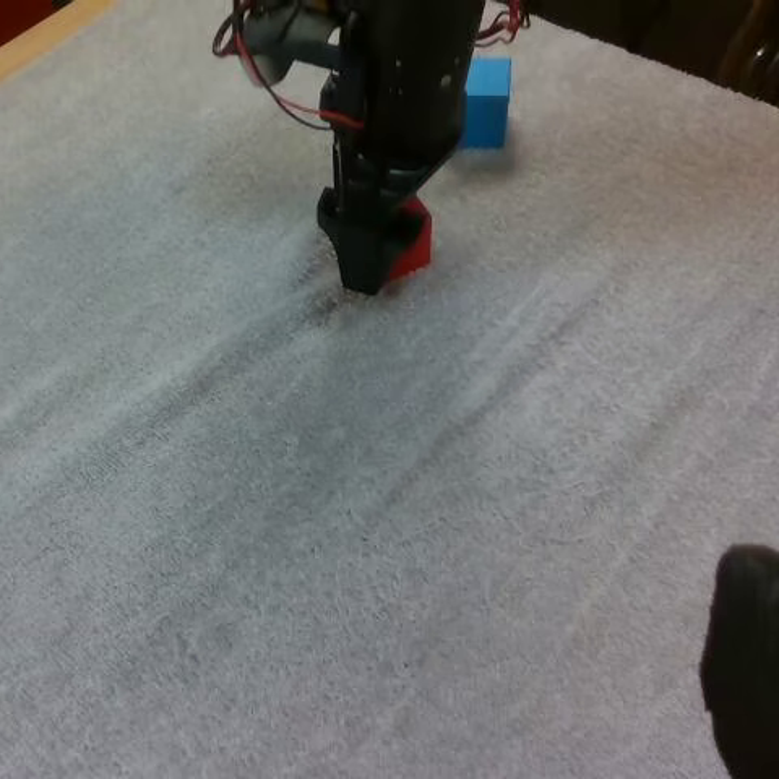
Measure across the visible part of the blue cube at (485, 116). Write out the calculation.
True size ≈ 5.6 cm
Endpoints: (482, 150), (491, 56)
Apparent size = √((491 - 482)² + (150 - 56)²) = 94 px
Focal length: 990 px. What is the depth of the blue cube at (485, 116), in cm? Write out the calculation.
Depth = focal length · true size / apparent size = 990 · 5.6 / 94 = 59.0 cm
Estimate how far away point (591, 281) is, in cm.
55.6
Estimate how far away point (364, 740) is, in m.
0.411
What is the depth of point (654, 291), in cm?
54.8
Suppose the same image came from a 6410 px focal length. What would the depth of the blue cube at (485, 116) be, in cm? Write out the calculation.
Depth = focal length · true size / apparent size = 6410 · 5.6 / 94 = 381.9 cm
